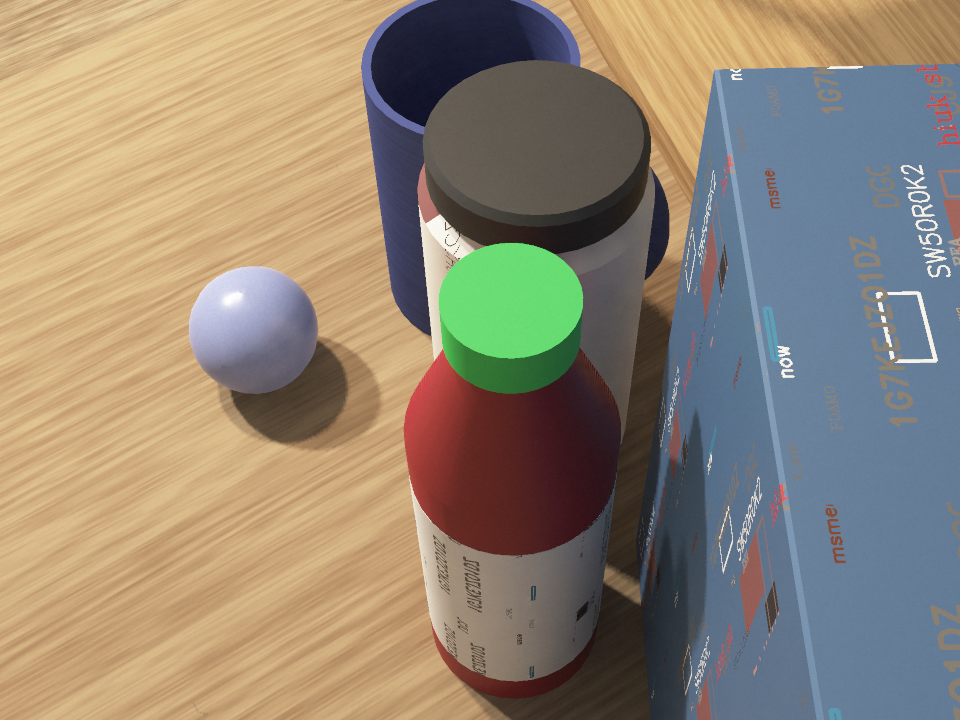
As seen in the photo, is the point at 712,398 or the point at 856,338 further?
the point at 712,398

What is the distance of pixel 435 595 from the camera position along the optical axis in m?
0.350

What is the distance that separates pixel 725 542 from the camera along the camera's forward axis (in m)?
0.242

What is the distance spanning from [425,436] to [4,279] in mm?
260

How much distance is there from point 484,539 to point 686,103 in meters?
0.265

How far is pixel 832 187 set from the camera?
22.6 cm

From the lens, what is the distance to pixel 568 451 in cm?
28.2

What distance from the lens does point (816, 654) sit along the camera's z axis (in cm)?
17.7

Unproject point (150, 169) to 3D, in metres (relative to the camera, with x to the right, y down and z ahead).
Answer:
(-0.133, -0.077, 0.512)

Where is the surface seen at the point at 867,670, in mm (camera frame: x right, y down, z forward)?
(54, 43, 175)

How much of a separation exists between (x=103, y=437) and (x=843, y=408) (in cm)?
30.7

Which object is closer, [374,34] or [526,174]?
[526,174]

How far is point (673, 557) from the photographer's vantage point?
31.9 cm

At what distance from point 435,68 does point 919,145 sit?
228mm

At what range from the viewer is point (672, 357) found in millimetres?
313

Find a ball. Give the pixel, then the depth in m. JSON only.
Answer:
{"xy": [253, 330], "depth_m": 0.416}

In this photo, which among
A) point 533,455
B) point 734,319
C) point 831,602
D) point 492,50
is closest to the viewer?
point 831,602

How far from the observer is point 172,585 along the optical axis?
40.8cm
